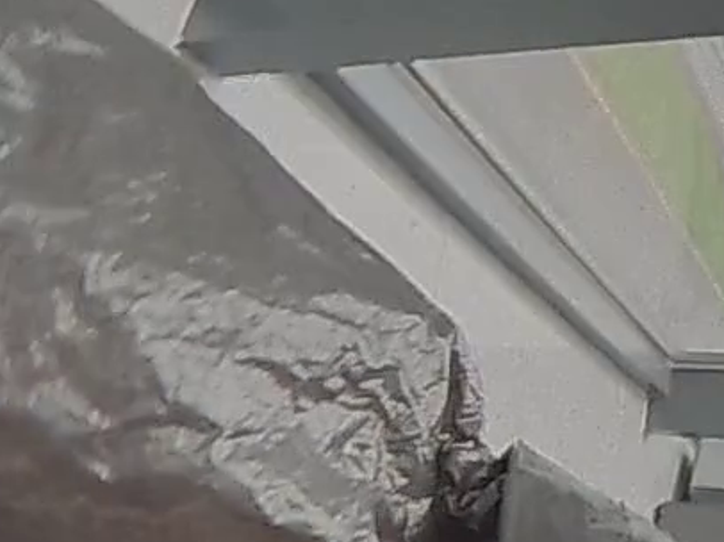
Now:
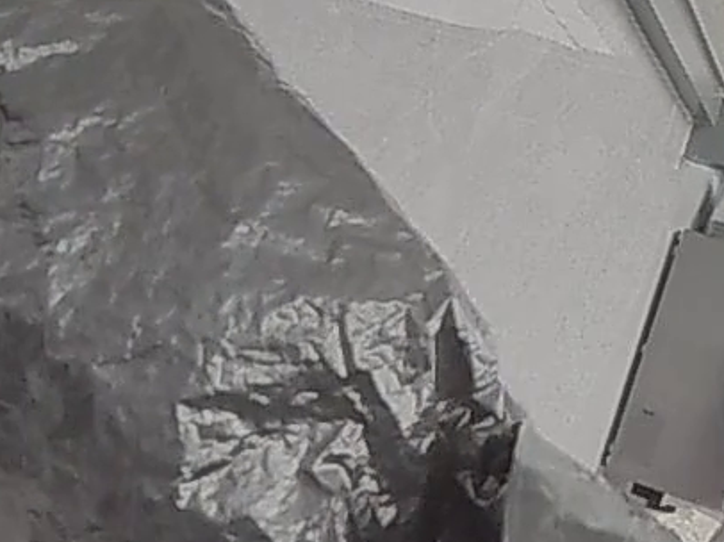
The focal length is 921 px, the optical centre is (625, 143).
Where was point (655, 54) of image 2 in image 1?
[587, 342]
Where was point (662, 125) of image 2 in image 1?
[615, 406]
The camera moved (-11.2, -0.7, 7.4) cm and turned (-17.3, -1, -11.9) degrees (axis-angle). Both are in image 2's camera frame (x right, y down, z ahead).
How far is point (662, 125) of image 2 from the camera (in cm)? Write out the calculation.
Match in image 1: (615, 406)
Lens distortion: small
With the camera's turn undone = (615, 406) rotated by (17.3, 1, 11.9) degrees = (607, 117)
Parallax in x = 607 − 662 = -55 px
Pixels from centre = 607 − 625 = -18 px
Depth = (focal length × move right − pixels from centre × move ahead) / parallax = (921 × (-11.2) − (-18) × 7.4) / (-55) = (-10315.2 − (-133.2)) / (-55) = -10182 / (-55) = 185.1 cm
